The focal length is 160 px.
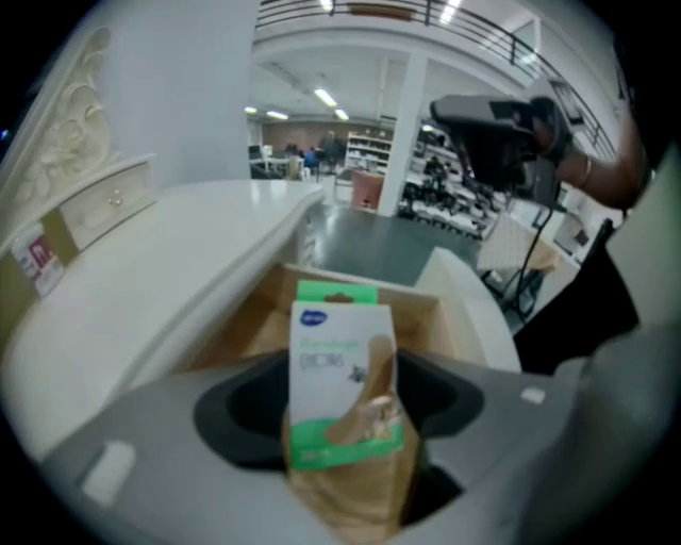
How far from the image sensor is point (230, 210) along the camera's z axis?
0.520 ft

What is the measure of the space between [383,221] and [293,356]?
6.706 ft

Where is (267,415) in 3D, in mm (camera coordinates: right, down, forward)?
(-33, 64, 54)

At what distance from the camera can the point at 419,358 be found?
0.234ft

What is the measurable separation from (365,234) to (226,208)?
152.0 centimetres

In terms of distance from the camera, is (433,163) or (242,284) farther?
(433,163)

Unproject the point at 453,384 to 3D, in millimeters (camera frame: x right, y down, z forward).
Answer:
(42, 42, 45)

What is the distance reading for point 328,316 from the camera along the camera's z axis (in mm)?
94

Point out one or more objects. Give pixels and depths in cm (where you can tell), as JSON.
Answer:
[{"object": "dresser", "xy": [181, 256]}, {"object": "red label", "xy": [39, 259]}, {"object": "box", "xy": [335, 373], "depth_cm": 8.0}]

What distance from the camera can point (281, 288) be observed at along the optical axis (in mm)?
196

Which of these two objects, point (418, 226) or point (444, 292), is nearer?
point (444, 292)

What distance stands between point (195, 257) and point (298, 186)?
203 mm

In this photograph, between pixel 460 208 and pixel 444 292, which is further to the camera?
pixel 460 208

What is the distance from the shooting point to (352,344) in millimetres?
88

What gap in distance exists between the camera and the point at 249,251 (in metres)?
0.11

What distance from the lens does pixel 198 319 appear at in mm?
66

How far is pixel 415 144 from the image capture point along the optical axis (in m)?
1.50

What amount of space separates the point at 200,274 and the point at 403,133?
2.16 meters
